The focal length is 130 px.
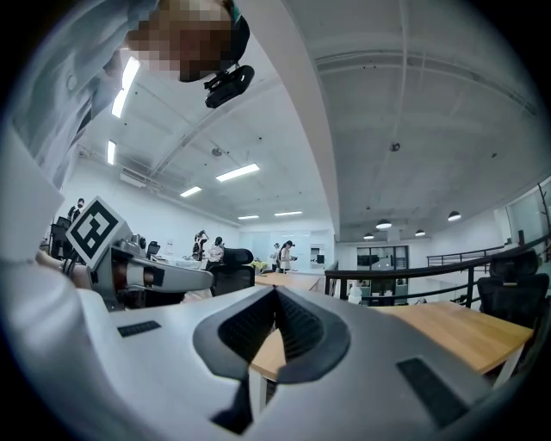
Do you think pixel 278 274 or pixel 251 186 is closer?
pixel 278 274

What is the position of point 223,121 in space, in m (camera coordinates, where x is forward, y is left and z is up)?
(2.202, 1.148, 2.106)

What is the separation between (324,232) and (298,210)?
5.234 ft

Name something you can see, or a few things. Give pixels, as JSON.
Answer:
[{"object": "table", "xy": [447, 332]}]

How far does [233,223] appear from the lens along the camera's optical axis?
6506mm

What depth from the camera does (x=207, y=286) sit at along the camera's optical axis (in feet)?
0.472

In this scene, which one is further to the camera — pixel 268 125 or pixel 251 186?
pixel 251 186

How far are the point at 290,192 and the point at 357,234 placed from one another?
3803 mm

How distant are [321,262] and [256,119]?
564.9cm

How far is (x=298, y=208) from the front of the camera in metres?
6.228

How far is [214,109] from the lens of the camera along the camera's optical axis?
1.740m

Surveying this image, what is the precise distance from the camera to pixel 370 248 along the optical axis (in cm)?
503.5

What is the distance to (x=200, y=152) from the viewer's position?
304.5 cm

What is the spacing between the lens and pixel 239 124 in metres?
2.329

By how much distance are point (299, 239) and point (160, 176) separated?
6394 millimetres

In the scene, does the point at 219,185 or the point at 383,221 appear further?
the point at 219,185

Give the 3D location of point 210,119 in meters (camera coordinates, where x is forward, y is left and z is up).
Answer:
(1.965, 1.316, 1.985)

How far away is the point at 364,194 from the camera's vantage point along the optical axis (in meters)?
4.028
